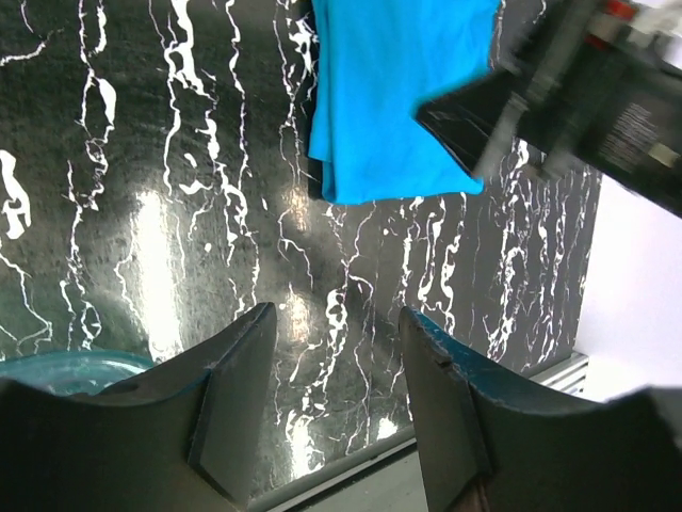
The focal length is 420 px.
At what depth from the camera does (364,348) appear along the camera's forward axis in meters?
0.458

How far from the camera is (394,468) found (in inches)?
20.89

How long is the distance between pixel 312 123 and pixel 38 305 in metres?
0.247

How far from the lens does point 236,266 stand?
34.8cm

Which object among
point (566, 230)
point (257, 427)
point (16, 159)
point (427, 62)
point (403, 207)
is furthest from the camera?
point (566, 230)

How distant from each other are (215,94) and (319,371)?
27.4 cm

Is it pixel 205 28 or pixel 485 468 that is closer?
pixel 485 468

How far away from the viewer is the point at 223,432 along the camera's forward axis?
8.7 cm

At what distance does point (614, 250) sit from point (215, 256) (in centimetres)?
74.7

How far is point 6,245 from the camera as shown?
0.835 ft

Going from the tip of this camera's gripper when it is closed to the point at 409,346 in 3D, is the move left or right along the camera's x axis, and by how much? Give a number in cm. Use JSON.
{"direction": "right", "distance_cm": 2.3}

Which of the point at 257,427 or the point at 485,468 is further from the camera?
the point at 257,427

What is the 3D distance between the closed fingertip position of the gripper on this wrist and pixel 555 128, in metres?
0.170

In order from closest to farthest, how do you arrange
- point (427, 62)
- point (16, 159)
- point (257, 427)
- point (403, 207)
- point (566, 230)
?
point (257, 427), point (16, 159), point (427, 62), point (403, 207), point (566, 230)

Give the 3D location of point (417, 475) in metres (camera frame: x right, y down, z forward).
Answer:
(0.102, 0.293, 0.561)

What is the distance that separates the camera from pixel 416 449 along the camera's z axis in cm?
55.2

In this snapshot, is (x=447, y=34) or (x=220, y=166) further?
(x=447, y=34)

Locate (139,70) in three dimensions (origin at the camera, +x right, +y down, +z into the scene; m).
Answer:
(-0.137, -0.127, 0.277)

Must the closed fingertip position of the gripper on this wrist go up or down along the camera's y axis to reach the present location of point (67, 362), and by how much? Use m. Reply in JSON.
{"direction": "down", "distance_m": 0.034}

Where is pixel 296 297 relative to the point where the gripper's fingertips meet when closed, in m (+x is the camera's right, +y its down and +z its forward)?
(-0.041, 0.016, 0.241)

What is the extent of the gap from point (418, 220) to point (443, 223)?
0.144ft

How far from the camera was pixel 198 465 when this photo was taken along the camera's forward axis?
7.3cm

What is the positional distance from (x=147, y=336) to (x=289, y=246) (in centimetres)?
13.7

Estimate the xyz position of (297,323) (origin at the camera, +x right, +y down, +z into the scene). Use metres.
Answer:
(-0.043, 0.061, 0.397)

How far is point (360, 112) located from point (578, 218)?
1.671 ft

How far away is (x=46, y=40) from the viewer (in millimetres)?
246

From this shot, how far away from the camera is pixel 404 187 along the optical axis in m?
0.410
